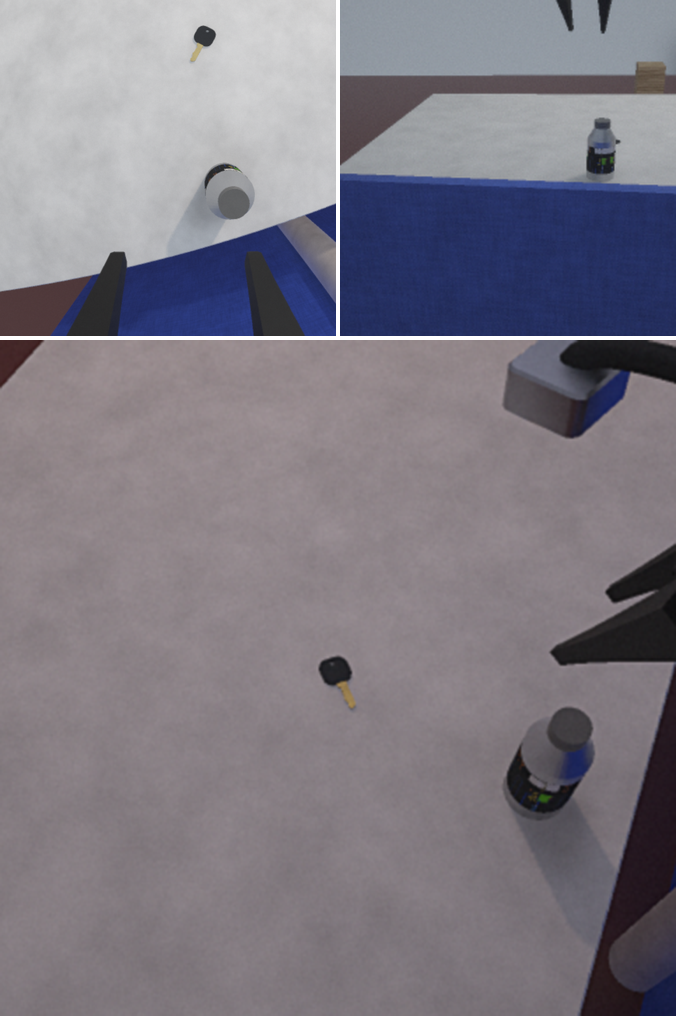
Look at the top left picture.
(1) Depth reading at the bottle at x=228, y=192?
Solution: about 27.6cm
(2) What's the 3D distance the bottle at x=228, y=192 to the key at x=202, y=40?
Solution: about 20.9cm
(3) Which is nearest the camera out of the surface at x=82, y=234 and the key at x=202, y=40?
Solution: the key at x=202, y=40
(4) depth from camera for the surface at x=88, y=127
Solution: about 39.7cm
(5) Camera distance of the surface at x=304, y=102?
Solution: about 36.2cm
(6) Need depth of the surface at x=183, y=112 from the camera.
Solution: about 38.1cm
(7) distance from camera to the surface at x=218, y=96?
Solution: about 37.4cm
